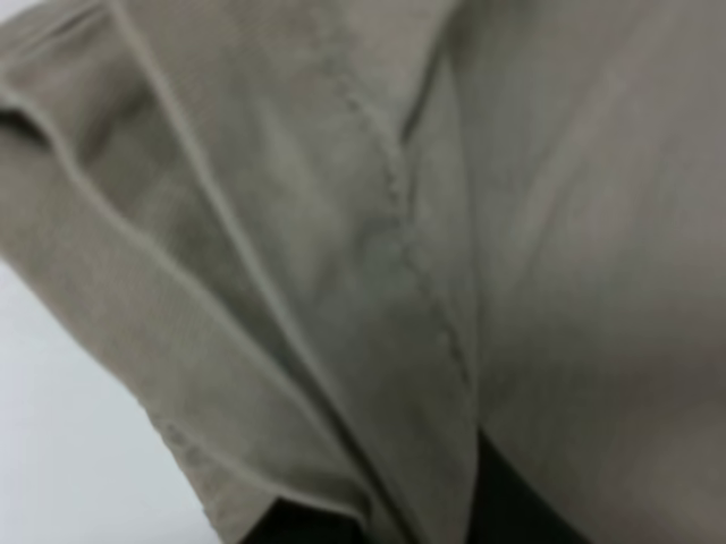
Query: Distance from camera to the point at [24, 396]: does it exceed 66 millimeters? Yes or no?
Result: Yes.
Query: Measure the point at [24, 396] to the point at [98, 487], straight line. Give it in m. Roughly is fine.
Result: About 0.03 meters.
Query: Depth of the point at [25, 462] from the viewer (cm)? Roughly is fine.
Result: About 15 centimeters.
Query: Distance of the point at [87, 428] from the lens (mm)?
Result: About 158 millimeters.
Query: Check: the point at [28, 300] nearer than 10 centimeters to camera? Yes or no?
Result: No.
